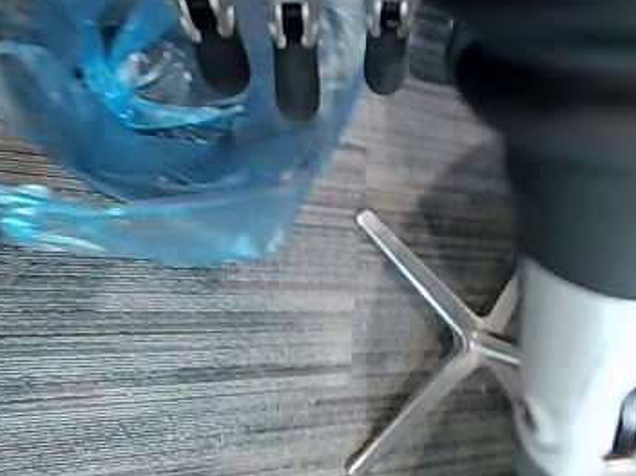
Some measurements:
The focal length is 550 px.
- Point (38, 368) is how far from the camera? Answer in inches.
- Approximately 22.4 in.
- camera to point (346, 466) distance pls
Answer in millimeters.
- Approximately 711 mm.
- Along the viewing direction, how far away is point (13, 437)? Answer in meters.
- Approximately 0.563 m.
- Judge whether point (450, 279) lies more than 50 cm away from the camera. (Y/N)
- Y.
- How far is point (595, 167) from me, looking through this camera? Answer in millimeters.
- Approximately 58 mm.
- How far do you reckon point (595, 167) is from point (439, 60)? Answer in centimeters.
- Approximately 73.4 cm.
